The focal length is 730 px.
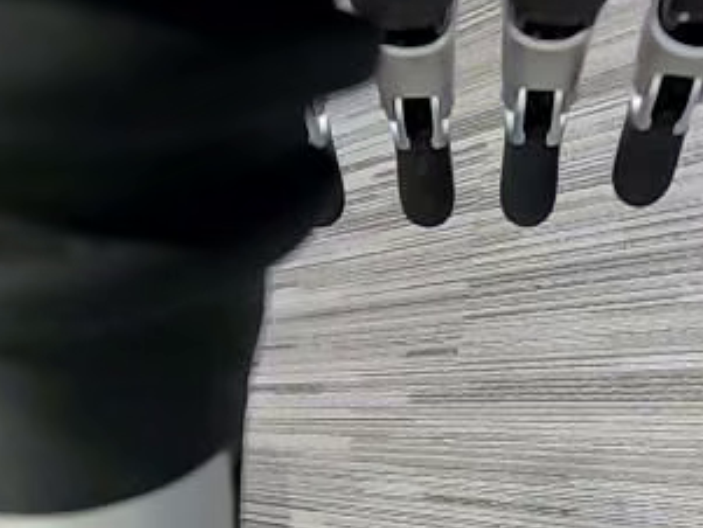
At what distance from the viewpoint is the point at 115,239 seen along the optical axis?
0.047 meters

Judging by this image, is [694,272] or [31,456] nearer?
[31,456]

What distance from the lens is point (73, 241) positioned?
0.153 ft

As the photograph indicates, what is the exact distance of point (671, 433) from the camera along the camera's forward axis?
623 mm

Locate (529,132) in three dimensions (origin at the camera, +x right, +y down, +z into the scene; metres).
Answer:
(0.040, -0.029, 0.166)

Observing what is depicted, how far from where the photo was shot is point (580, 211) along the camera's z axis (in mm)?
761

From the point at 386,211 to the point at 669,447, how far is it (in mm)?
496

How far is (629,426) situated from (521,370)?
135 mm

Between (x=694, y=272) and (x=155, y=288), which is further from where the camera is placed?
(x=694, y=272)

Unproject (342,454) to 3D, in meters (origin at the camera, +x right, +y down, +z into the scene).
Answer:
(-0.012, 0.243, 0.911)

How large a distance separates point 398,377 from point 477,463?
16.2 centimetres

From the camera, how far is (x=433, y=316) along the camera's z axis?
86.9 centimetres

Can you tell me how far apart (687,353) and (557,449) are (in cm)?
15.6

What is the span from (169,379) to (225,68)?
2.1 centimetres

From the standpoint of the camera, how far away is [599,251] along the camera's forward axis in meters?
0.729

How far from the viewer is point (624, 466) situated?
0.644 m

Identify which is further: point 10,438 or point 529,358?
point 529,358

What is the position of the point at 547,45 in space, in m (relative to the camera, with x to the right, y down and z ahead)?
(0.034, -0.037, 0.130)

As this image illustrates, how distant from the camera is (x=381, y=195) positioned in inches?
39.82

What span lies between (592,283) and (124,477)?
0.721 meters

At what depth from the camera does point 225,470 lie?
65mm
